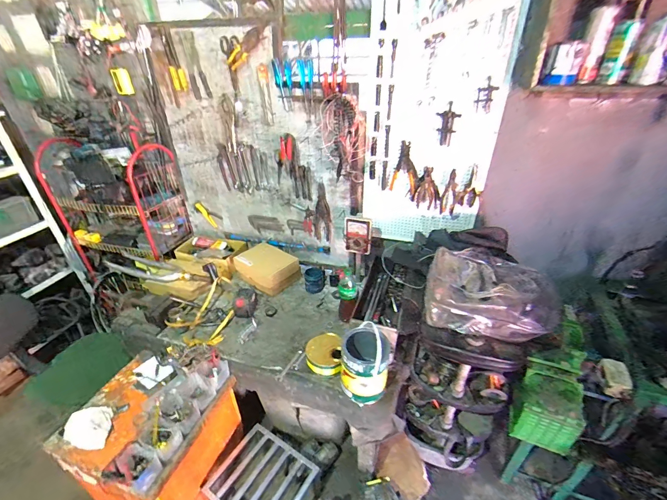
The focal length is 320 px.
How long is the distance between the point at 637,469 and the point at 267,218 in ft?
5.617

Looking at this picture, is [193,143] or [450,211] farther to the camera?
[193,143]

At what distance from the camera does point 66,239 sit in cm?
193.0

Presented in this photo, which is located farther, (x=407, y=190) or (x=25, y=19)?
(x=25, y=19)

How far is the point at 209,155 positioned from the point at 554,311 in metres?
1.610

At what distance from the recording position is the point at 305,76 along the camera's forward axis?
4.184 feet

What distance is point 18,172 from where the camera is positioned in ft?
5.514

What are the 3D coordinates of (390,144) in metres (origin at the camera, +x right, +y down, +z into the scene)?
(0.234, -0.435, 1.328)

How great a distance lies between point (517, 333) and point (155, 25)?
5.971 ft

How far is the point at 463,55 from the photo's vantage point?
1100 millimetres

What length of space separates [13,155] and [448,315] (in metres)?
2.201

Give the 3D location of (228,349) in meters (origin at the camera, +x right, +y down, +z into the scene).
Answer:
(-0.439, 0.416, 1.340)

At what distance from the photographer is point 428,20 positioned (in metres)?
1.054

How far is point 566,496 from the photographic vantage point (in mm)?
1267

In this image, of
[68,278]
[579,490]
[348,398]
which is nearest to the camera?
[348,398]

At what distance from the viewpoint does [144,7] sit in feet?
4.645

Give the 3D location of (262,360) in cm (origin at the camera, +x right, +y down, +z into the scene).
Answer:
(-28.2, 43.7, 127.4)

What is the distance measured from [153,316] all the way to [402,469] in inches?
51.50

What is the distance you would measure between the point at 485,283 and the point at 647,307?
723 mm

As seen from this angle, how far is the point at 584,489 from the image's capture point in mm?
1266

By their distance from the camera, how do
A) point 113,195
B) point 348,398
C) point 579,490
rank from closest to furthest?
point 348,398, point 579,490, point 113,195

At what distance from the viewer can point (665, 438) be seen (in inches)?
41.02

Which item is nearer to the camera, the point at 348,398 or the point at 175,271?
the point at 348,398
